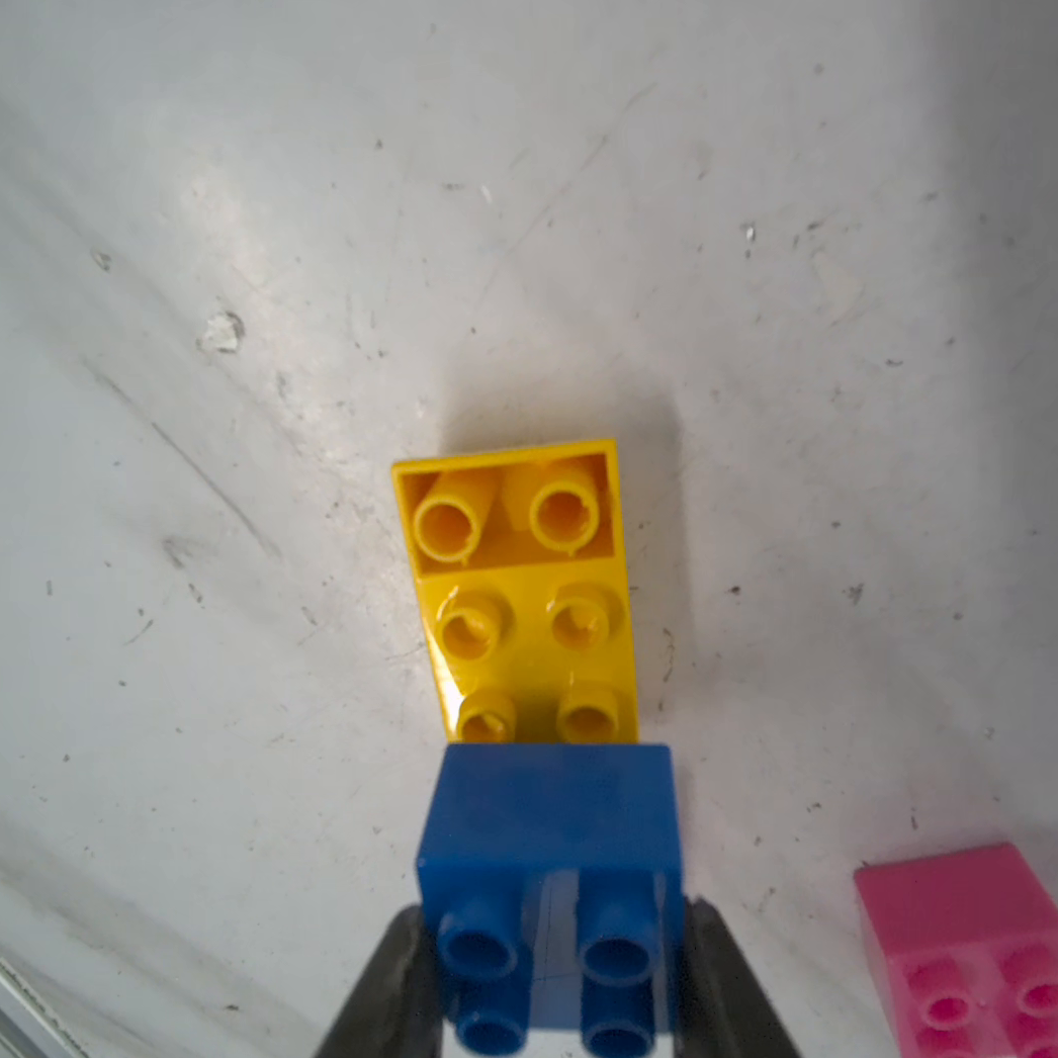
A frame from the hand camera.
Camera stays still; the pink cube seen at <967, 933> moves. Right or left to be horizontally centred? left
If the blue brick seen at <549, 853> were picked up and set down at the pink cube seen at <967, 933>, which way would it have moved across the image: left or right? right
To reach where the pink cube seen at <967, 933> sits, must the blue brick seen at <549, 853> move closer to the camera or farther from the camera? farther
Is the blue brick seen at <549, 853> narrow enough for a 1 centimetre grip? no
